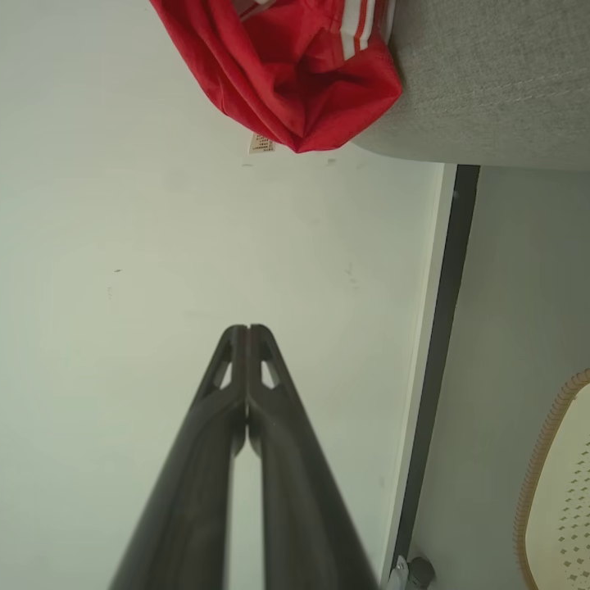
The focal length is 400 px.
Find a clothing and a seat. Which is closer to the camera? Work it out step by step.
Clothing: pixel (288, 65), depth ≈ 23.7 cm
Seat: pixel (583, 91), depth ≈ 15.4 cm
Compare the depths: 15.4 < 23.7
Closer to the camera: seat
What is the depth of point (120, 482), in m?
0.82
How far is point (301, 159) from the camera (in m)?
0.60
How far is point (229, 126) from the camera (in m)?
0.57
